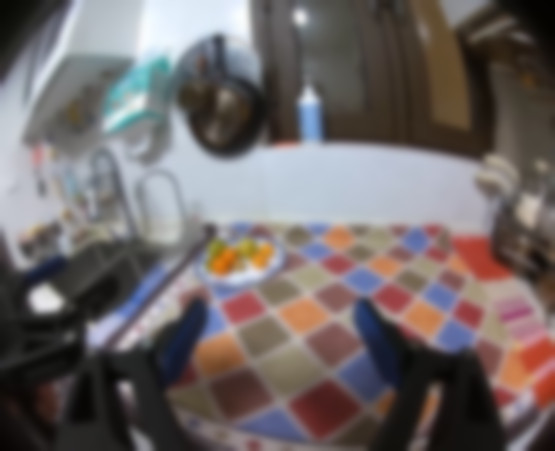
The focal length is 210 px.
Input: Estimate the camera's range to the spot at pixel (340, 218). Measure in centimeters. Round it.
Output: 56 centimetres
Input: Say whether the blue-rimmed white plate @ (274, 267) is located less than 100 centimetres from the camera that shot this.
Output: yes
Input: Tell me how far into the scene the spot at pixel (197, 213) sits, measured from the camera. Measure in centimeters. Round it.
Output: 66 centimetres
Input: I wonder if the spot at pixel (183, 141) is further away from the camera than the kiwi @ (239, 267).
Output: yes
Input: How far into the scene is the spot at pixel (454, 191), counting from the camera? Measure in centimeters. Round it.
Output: 44 centimetres
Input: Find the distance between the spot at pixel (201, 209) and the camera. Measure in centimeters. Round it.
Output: 65 centimetres
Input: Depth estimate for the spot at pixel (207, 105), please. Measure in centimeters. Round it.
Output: 43 centimetres
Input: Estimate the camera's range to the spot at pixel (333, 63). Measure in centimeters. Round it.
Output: 43 centimetres
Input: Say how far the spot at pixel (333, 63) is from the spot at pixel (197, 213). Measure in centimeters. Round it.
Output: 62 centimetres
